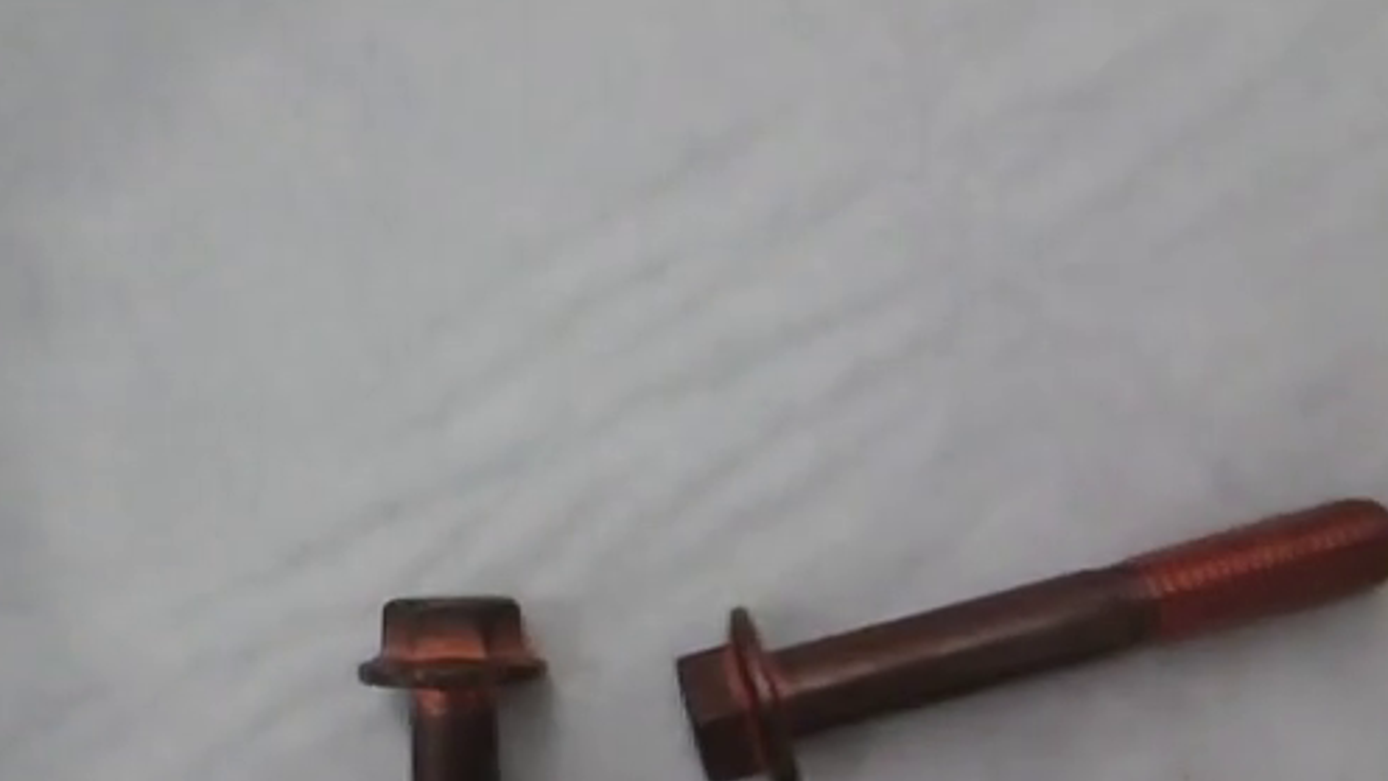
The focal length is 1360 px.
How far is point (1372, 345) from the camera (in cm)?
15.4
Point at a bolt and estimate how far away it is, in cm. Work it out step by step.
Location: (756, 698)
Endpoints: (688, 715), (1344, 598)
Size in pixels = √((1344 - 688)² + (715 - 598)²) = 666 px
Physical size ≈ 7.1 cm
Distance = focal length × physical size / size in pixels = 1360 × 7.1 / 666 = 14.5 cm
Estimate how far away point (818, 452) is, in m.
0.162
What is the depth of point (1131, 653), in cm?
15.5
